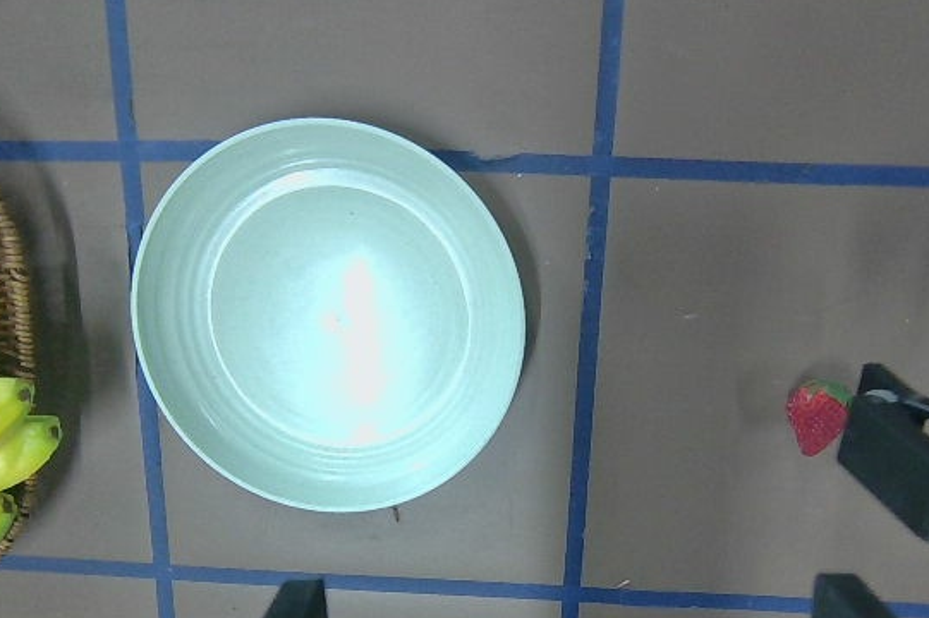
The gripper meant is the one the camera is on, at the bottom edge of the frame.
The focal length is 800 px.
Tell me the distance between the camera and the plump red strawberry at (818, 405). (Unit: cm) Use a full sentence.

In camera coordinates, the plump red strawberry at (818, 405) has a depth of 40.0cm.

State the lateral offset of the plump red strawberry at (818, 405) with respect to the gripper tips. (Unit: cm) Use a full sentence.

The arm's lateral step to align the jaws with the plump red strawberry at (818, 405) is 13.7cm to the right.

